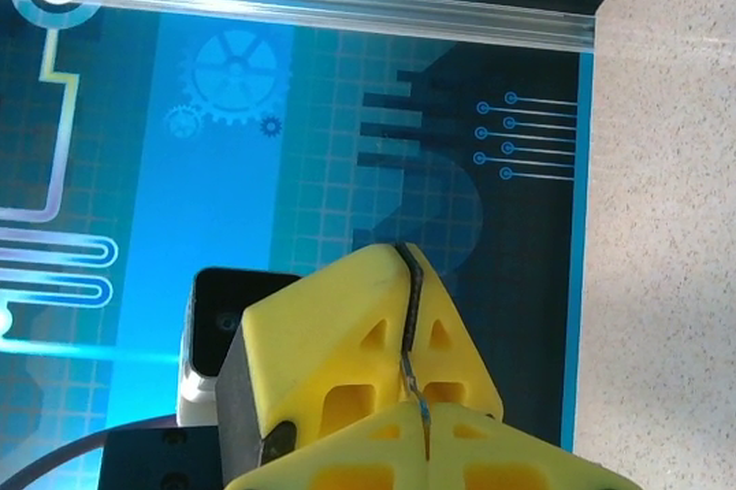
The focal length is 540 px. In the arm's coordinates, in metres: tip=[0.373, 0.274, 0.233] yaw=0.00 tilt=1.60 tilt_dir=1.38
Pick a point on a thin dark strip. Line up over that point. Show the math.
Thin dark strip: pixel (409, 344)
Going straight down, the gripper lands at: (428, 431)
Error right in the picture ~ 0.011 m, ignoring height (the point only appears left of the landing spot because of the viewpoint)
Error up in the picture ~ 0.012 m
Picture right, in the arm's axes = (cos(yaw), sin(yaw)) = (cos(0.00), sin(0.00)) = (1.000, 0.000)
Picture up, in the arm's axes = (-sin(yaw), cos(yaw)) = (0.000, 1.000)
Move = error right * picture right + error up * picture up = 0.011 * (1.000, 0.000) + 0.012 * (0.000, 1.000) = (0.011, 0.012) m
Goal = tip + move = (0.373, 0.274) + (0.011, 0.012) = (0.384, 0.286) m
Distance to move = sqrt(0.011**2 + 0.012**2) = 0.016 m
Lined up before the move (within 0.02 m)? 0.016 < 0.02, so yes
